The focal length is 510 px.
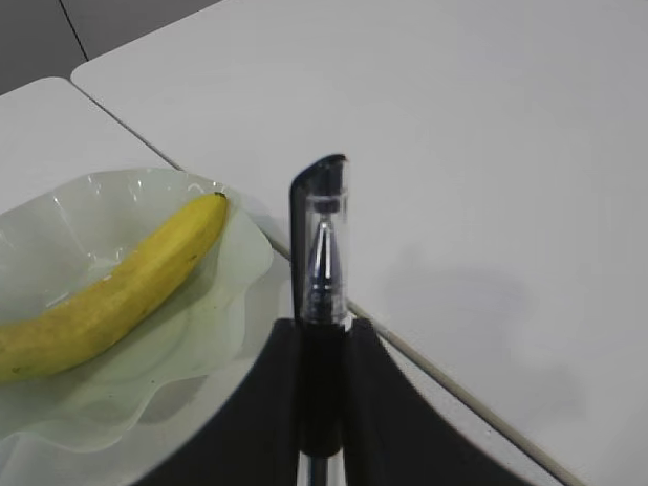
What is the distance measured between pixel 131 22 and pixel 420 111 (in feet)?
3.20

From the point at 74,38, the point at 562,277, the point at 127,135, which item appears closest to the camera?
the point at 562,277

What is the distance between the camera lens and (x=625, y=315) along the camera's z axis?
1.125 ft

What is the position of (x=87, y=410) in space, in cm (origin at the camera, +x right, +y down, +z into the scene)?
(-14.9, 10.5, 33.1)

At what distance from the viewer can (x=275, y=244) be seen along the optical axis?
41.7 centimetres

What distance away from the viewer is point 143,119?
1.811 feet

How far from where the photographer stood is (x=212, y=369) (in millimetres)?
344

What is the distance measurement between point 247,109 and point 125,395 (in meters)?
0.32

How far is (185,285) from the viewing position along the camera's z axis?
1.273 ft

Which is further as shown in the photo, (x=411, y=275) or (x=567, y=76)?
(x=567, y=76)

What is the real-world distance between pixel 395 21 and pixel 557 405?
20.03 inches

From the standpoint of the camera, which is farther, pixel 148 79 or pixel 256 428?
pixel 148 79

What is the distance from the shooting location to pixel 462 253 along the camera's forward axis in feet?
1.28

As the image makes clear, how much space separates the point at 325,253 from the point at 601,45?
0.59 m

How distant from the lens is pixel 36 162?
51.4 cm

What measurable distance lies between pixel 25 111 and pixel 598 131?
1.964 ft

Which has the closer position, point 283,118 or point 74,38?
point 283,118

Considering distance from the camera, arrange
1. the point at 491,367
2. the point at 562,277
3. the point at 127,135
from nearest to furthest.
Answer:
the point at 491,367
the point at 562,277
the point at 127,135

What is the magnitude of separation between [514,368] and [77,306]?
0.937 feet

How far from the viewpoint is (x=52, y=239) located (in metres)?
0.39

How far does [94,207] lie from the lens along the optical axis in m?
0.40

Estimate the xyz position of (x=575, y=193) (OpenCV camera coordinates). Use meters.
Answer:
(0.205, -0.041, 0.421)

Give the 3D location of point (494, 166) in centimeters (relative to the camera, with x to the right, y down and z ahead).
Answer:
(15.0, -6.8, 45.2)
